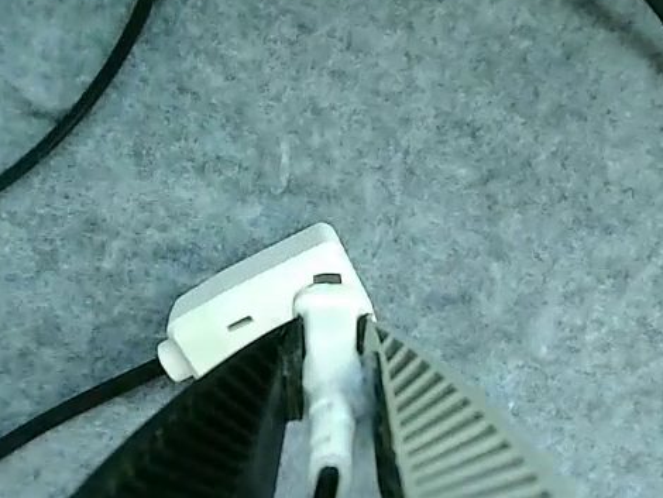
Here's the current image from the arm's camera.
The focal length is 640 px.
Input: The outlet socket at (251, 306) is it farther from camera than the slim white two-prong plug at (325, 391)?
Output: Yes
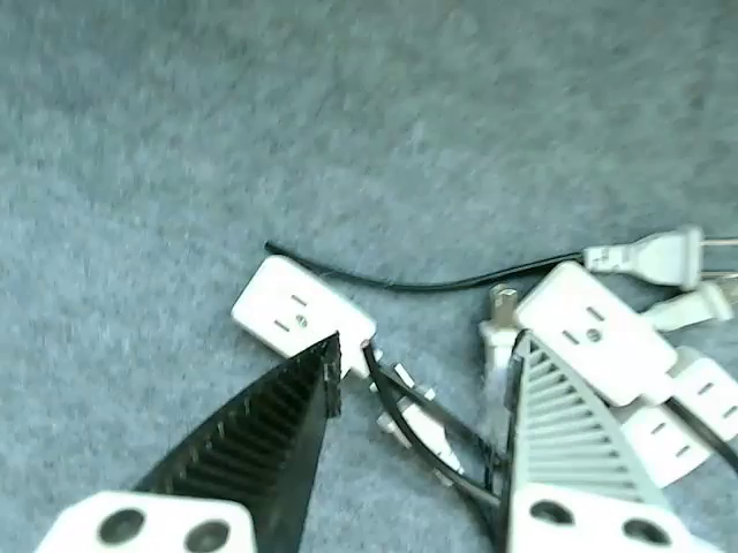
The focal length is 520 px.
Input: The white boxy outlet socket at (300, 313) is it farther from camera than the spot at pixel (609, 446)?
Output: Yes
